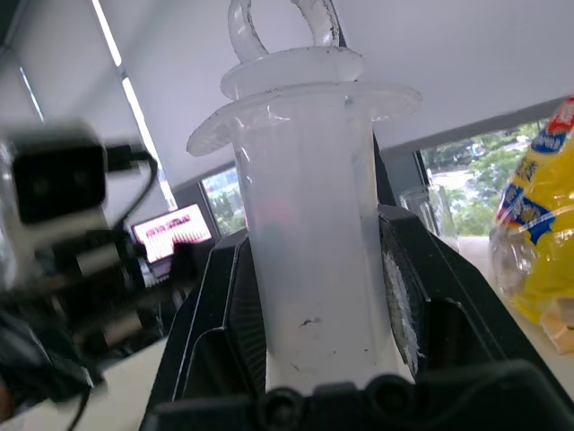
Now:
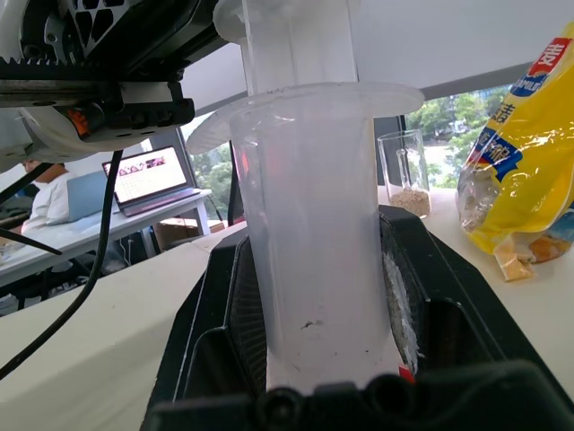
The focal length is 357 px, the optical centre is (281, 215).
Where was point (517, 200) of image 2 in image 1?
[555, 264]
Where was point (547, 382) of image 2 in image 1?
on the gripper
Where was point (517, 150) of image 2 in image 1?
[548, 213]
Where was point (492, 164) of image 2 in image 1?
[524, 226]
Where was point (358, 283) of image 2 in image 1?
moved
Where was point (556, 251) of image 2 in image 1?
out of view
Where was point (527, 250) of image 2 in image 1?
out of view
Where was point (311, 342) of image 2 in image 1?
moved
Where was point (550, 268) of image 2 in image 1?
out of view
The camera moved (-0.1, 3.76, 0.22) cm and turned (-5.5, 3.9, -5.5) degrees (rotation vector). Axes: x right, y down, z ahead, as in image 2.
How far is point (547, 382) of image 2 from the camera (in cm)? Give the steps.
In image 1: it moves with the camera, so can't triangulate
Depth by eye ≈ 5.4 cm
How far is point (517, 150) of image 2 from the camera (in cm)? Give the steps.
In image 1: (548, 213)
Lens distortion: small
Corrected for the turn = (548, 213) rotated by (5.5, -3.9, 5.5) degrees = (513, 203)
Disparity in y = 203 − 150 = 53 px
Pixels from centre = 203 − 215 = -12 px
Depth = (focal length × move down − pixels from centre × move ahead) / disparity = (357 × 3.76 − (-12) × 0.22) / 53 = (1342.32 − (-2.64)) / 53 = 1344.96 / 53 = 25.4 cm
